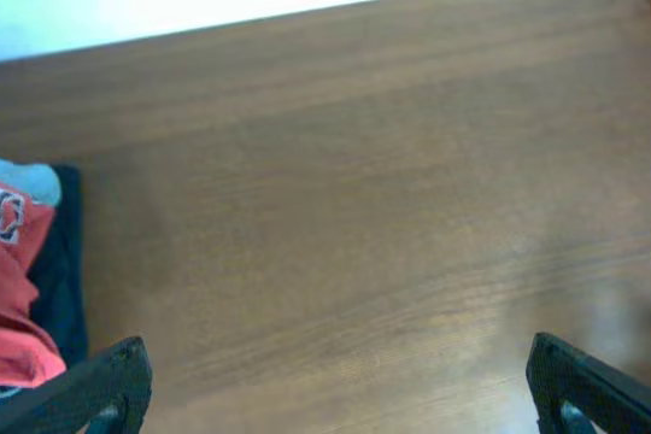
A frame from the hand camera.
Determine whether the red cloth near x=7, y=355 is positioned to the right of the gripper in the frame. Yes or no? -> No
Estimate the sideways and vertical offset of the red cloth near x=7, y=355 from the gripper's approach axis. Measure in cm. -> left 22.3, down 12.4
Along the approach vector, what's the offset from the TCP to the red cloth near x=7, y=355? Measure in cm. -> 12.1
